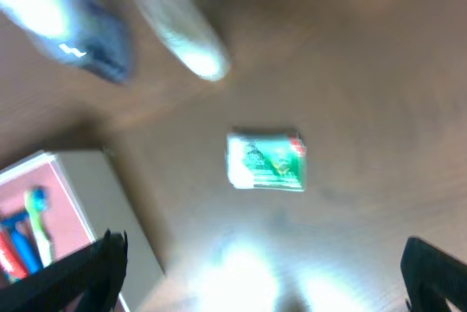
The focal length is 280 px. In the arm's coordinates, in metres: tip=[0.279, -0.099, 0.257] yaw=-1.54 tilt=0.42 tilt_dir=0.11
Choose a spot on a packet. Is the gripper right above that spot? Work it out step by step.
Packet: pixel (265, 162)
Spot straight below the gripper: (271, 183)
Offset right in the image ≈ -0.006 m
Offset up in the image ≈ 0.025 m
Image right, in the arm's axes = (cos(yaw), sin(yaw)) = (cos(-1.54), sin(-1.54)) = (0.031, -1.000)
Image up, in the arm's axes = (-sin(yaw), cos(yaw)) = (1.000, 0.031)
Move = offset right × image right + offset up × image up = -0.006 × (0.031, -1.000) + 0.025 × (1.000, 0.031) = (0.025, 0.007) m
New position = tip + move = (0.279, -0.099) + (0.025, 0.007) = (0.304, -0.092) m
Length of the move = √(0.025² + 0.007²) = 0.026 m
Lined up (within 0.02 m)? 0.026 ≥ 0.02, so no
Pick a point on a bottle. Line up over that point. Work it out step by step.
Bottle: pixel (84, 35)
Spot straight below the gripper: (271, 183)
Offset right in the image ≈ -0.189 m
Offset up in the image ≈ 0.155 m
Image right, in the arm's axes = (cos(yaw), sin(yaw)) = (cos(-1.54), sin(-1.54)) = (0.031, -1.000)
Image up, in the arm's axes = (-sin(yaw), cos(yaw)) = (1.000, 0.031)
Move = offset right × image right + offset up × image up = -0.189 × (0.031, -1.000) + 0.155 × (1.000, 0.031) = (0.149, 0.194) m
New position = tip + move = (0.279, -0.099) + (0.149, 0.194) = (0.428, 0.095) m
Length of the move = √(0.149² + 0.194²) = 0.245 m
Lined up before the move (within 0.02 m)? 0.245 ≥ 0.02, so no
